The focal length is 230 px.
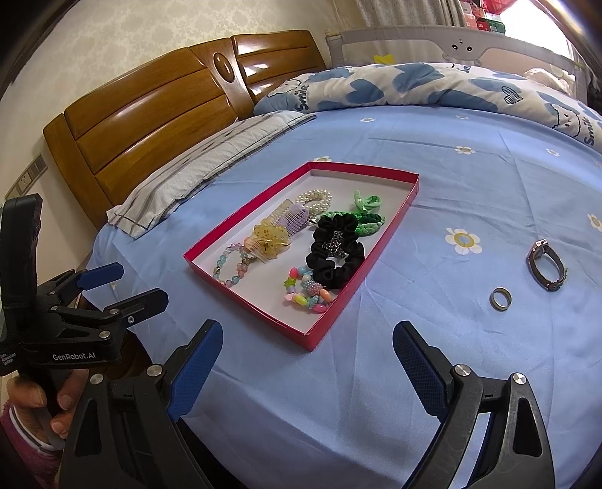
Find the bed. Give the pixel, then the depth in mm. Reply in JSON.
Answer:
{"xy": [451, 188], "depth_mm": 295}

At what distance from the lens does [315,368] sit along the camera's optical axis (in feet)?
0.544

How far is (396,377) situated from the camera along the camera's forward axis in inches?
5.69

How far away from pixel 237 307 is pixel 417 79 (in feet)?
3.131

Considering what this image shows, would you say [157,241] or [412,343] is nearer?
[412,343]

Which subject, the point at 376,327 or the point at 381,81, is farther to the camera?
the point at 381,81

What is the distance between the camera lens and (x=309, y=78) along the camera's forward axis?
86.6 centimetres

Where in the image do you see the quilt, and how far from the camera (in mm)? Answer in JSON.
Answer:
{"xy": [395, 82], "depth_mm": 648}

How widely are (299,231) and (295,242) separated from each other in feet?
0.070

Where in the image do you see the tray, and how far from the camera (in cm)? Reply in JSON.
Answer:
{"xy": [269, 290], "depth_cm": 23.9}

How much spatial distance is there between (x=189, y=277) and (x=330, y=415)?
0.245 m

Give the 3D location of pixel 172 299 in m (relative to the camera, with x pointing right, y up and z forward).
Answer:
(-0.175, -0.054, 0.264)

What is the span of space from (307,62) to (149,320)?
1734 mm

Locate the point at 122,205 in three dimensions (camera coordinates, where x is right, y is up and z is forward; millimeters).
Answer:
(-628, 179, 592)

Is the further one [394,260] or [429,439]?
[394,260]

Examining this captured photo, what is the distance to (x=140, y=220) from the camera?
0.468 m

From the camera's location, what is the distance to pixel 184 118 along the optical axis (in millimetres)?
771

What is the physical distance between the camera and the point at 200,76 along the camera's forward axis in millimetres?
746

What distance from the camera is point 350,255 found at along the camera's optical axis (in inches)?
8.86

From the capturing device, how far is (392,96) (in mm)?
688

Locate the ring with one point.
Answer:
[500,299]
